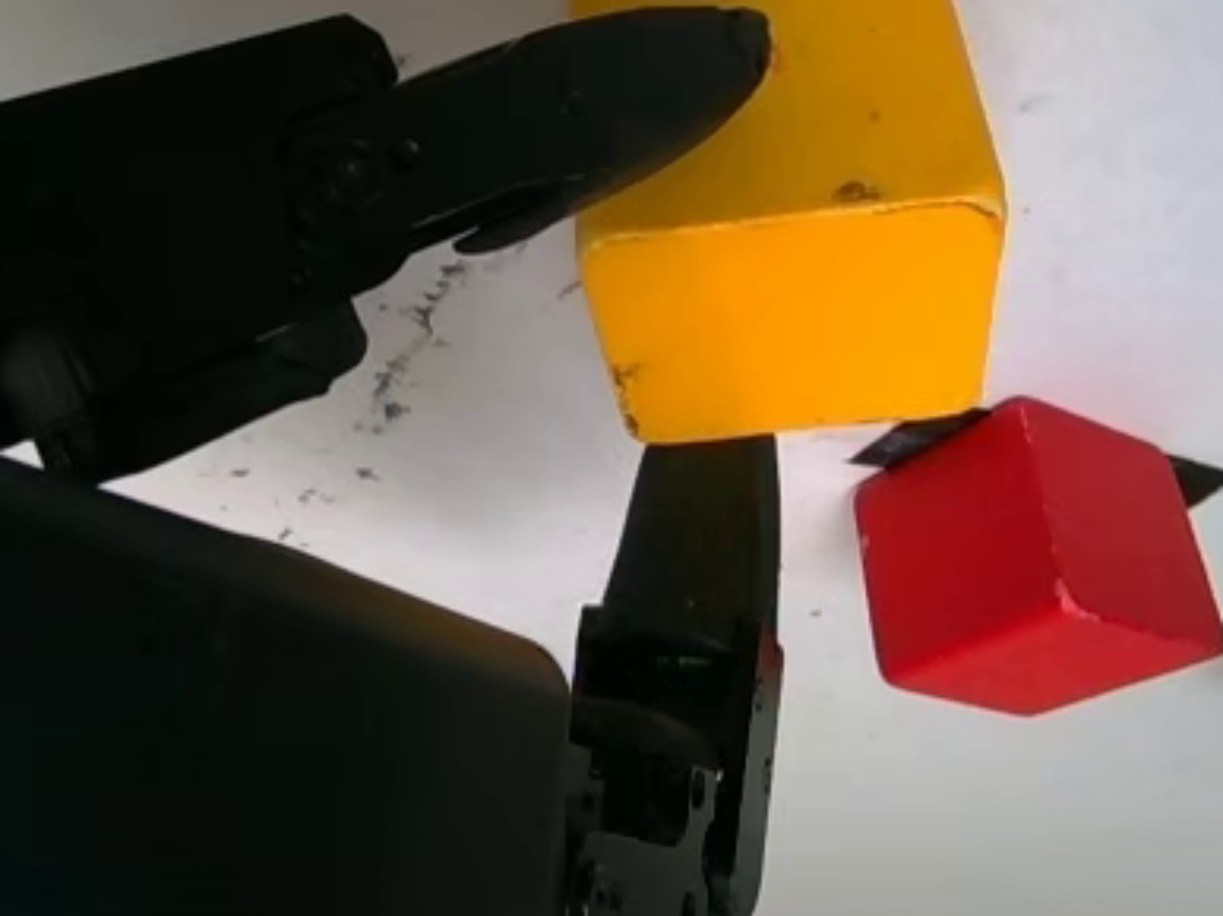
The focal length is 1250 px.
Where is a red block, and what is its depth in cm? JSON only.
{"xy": [1038, 579], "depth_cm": 23.1}
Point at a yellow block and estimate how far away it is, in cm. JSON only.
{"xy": [797, 276], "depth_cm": 13.7}
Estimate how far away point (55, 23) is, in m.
0.183
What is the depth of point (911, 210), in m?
0.129
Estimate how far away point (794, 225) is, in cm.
13.1
